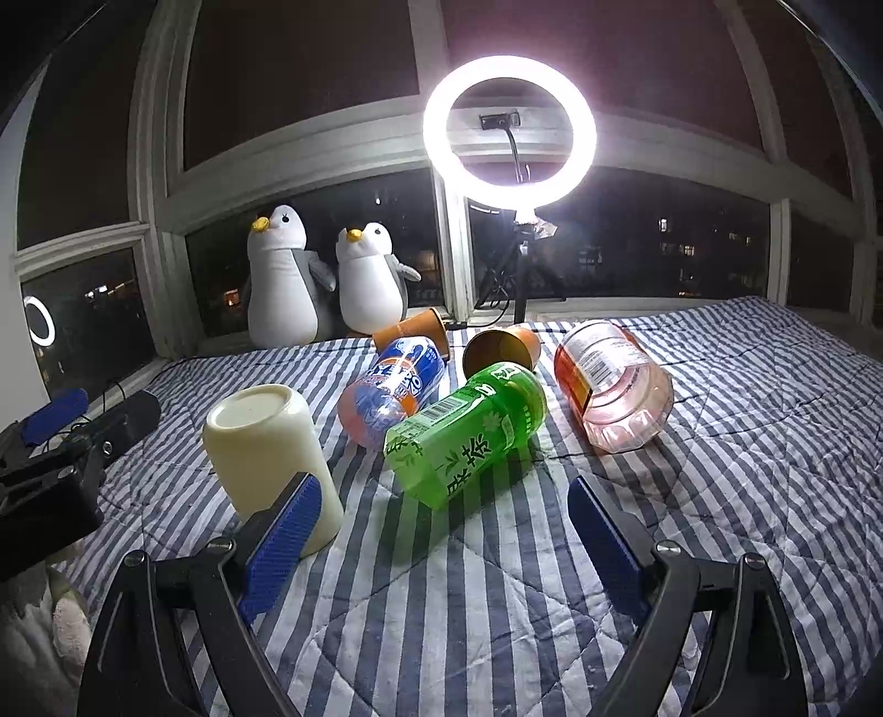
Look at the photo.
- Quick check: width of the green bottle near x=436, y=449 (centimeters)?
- About 5.5 cm across.
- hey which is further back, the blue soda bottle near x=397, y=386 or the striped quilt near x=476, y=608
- The more distant is the blue soda bottle.
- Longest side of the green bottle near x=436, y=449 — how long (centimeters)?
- Maybe 12.6 cm.
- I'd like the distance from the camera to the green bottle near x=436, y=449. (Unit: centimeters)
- About 20.1 cm from the camera.
